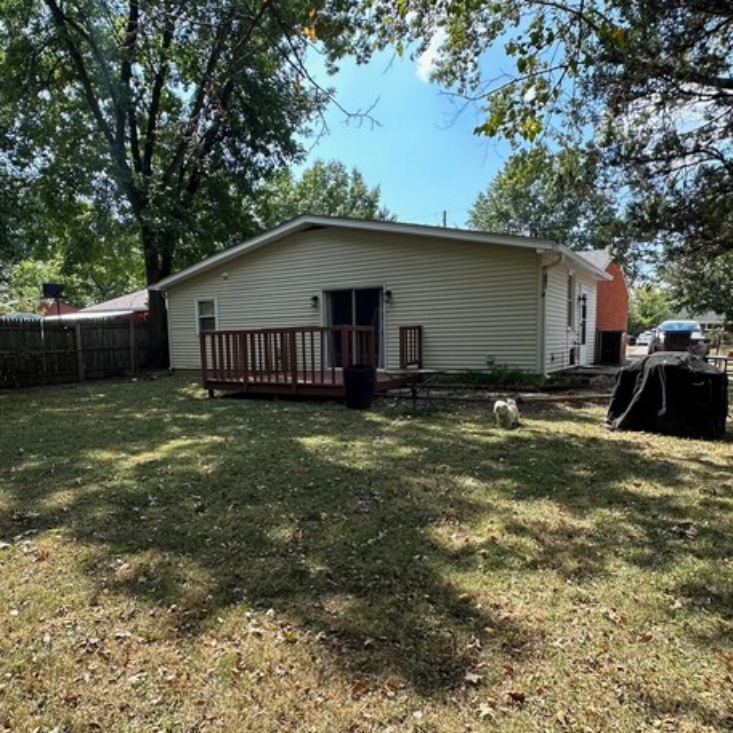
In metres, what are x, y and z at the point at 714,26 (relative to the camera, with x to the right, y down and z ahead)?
(3.36, -3.27, 5.37)

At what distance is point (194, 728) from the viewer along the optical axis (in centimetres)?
196

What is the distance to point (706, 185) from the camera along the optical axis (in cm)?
667

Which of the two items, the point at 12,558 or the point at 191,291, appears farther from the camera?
the point at 191,291

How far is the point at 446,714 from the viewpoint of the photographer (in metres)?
2.01

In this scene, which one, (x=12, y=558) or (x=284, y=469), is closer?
(x=12, y=558)

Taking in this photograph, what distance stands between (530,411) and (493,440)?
2.72 m

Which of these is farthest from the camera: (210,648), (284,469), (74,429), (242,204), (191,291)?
(242,204)

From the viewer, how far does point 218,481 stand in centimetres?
492

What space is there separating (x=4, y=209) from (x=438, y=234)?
9607 mm

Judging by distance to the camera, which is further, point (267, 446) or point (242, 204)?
point (242, 204)

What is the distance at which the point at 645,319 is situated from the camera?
51101 millimetres

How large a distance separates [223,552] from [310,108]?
3.25 m

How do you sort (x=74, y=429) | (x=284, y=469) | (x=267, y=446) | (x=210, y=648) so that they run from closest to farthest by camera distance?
(x=210, y=648) < (x=284, y=469) < (x=267, y=446) < (x=74, y=429)

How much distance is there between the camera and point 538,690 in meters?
2.14

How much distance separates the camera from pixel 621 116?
22.3 feet

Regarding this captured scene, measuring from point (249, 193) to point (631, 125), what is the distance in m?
14.1

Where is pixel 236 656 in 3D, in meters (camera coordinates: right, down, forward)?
(-0.59, 1.32, 2.38)

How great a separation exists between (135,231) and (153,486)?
47.0ft

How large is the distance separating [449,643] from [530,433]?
4871 millimetres

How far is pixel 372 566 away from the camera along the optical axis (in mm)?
3218

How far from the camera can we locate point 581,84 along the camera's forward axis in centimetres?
652

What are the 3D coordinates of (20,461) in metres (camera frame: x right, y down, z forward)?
(-3.75, 1.04, 5.80)
